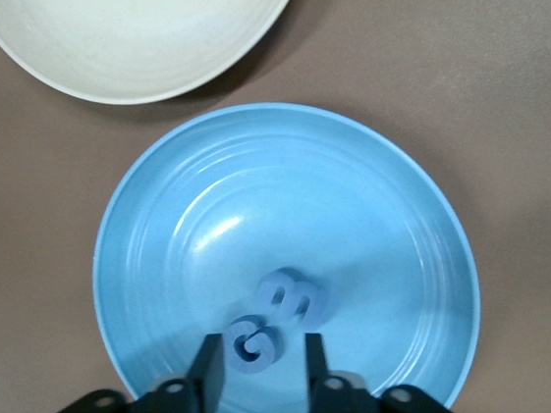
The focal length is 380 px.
Input: how far away is the blue plate @ 119,232 from the camera in this shot
(Unit: centimetres) Answer in a sentence.
Output: The blue plate @ 119,232 sits 21.0cm from the camera.
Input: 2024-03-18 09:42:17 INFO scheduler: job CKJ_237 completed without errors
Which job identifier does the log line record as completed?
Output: The log line records job CKJ_237 as completed.
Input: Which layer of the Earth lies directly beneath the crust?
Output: The mantle
Input: As seen in the photo, which lies farther from the camera: pixel 317,115 or the blue letter @ 256,340? Answer in a sentence.
Output: Of the two, pixel 317,115 and the blue letter @ 256,340, the farther is the blue letter @ 256,340.
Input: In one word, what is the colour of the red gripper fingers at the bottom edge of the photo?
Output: Black
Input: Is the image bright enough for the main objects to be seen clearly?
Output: Yes, the scene is adequately lit and the main objects are clearly visible.
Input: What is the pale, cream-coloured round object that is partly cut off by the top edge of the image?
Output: It appears to be a plate or a shallow dish.
Input: State how much farther from the camera pixel 261,168 is than pixel 375,137. (Unit: centimetres) Answer in a sentence.
Output: In this image, pixel 261,168 is behind pixel 375,137 by roughly 2.8cm.
